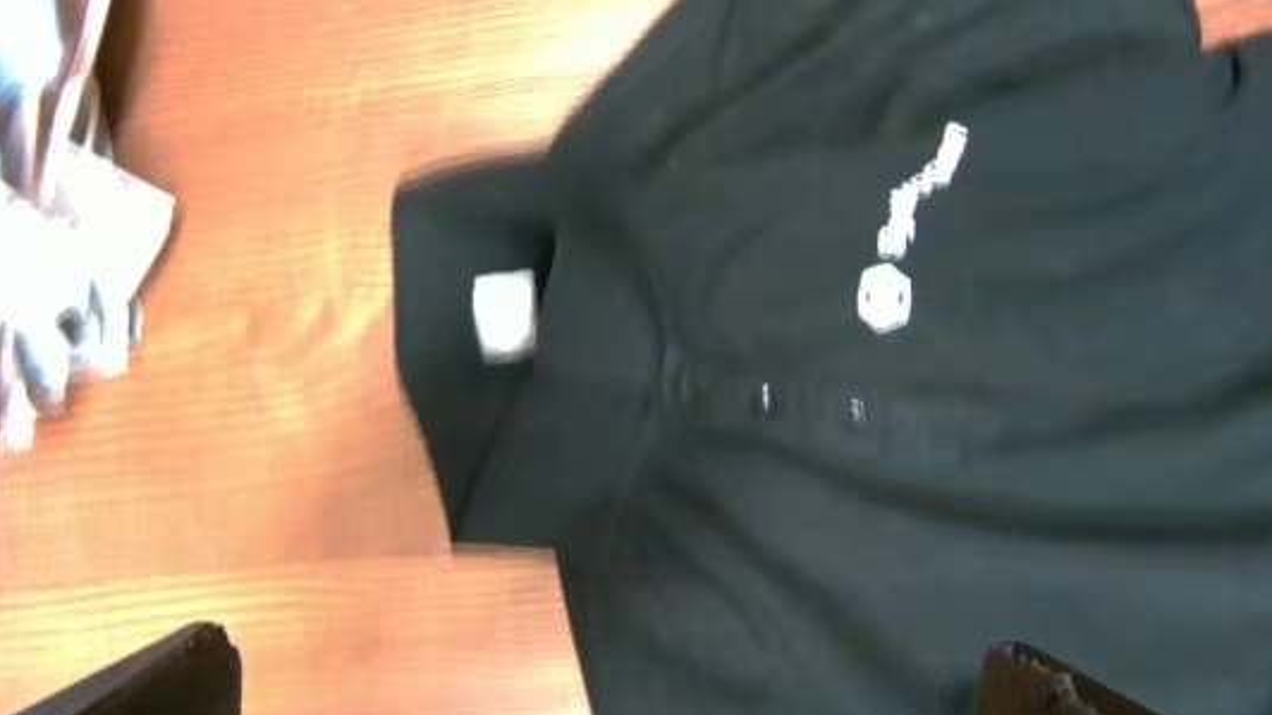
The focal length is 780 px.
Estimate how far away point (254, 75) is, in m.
0.348
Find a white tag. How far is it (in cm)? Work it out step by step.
Position in the image: (500, 288)
Edges: (505, 273), (505, 362)
Apparent size = 362 - 273 = 89 px
Actual size ~ 4.0 cm
Distance from the camera = focal length * actual size / apparent size = 780 * 4.0 / 89 = 35.1 cm
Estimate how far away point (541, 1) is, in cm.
34.2
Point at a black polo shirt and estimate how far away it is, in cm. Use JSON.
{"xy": [931, 402], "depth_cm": 35.3}
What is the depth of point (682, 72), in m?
0.343
